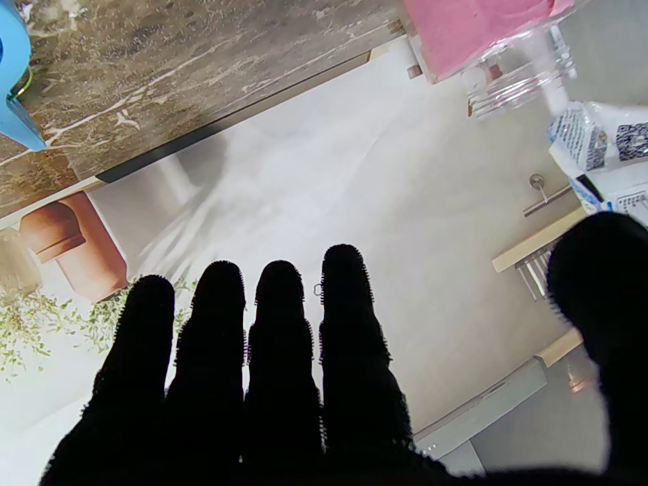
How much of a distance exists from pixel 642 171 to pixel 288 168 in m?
0.463

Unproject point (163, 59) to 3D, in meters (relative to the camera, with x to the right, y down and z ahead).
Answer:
(-0.111, -0.128, 0.244)

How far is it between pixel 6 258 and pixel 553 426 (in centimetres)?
98.3

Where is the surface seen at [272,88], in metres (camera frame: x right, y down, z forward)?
(-0.066, -0.195, 0.460)

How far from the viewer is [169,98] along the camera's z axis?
0.316m

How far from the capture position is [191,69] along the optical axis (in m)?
0.283

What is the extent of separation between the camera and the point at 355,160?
657 mm

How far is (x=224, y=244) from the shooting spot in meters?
0.587

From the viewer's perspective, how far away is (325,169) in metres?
0.640

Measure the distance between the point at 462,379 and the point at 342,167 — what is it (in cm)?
43.8

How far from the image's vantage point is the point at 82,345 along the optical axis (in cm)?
51.8

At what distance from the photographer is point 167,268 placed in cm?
55.6

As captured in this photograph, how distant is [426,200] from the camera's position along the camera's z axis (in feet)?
2.268

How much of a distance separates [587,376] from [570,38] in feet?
2.201

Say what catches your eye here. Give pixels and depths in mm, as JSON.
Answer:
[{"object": "bottle", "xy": [511, 61], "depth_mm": 181}]

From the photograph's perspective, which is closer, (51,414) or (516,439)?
(51,414)

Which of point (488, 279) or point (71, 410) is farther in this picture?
point (488, 279)

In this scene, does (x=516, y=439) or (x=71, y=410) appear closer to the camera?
(x=71, y=410)
